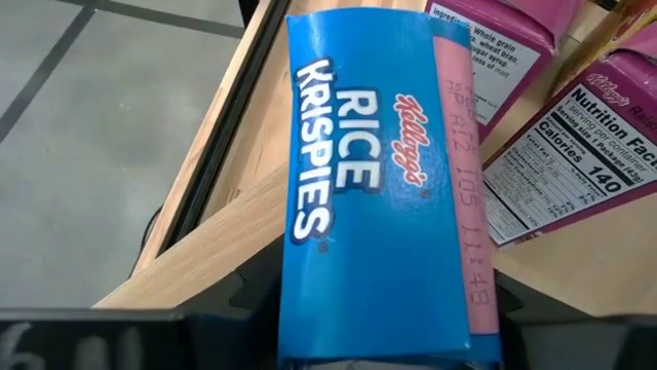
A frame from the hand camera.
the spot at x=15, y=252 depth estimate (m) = 1.180
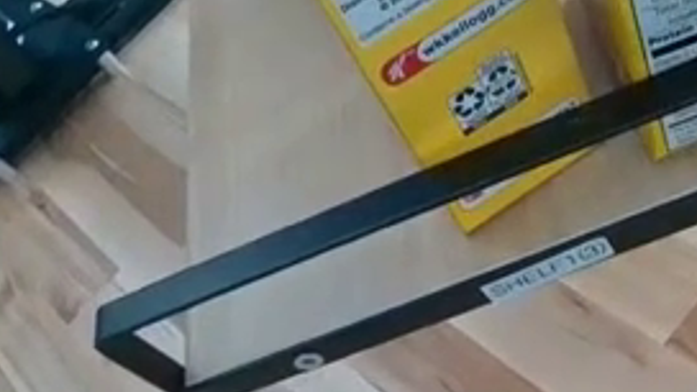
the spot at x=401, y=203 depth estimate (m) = 0.178
